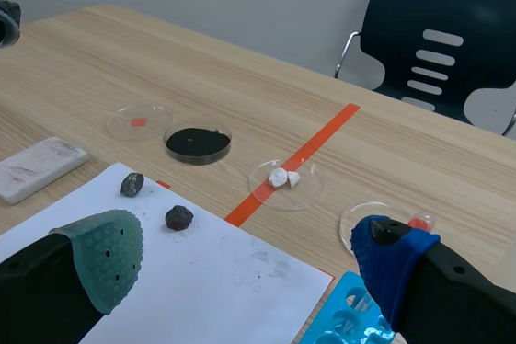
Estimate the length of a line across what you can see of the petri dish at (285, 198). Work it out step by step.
True size: about 8.9 cm
Edges: (249, 185), (323, 185)
Apparent size = 323 - 249 = 74 px
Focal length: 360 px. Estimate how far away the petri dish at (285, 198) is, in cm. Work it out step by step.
Distance from the camera = focal length * true size / apparent size = 360 * 8.9 / 74 = 43.3 cm
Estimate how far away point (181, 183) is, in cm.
42.7
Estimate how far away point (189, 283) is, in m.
0.335
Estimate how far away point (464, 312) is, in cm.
8.0
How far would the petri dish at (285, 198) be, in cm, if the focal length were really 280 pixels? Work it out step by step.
Distance from the camera = focal length * true size / apparent size = 280 * 8.9 / 74 = 33.7 cm
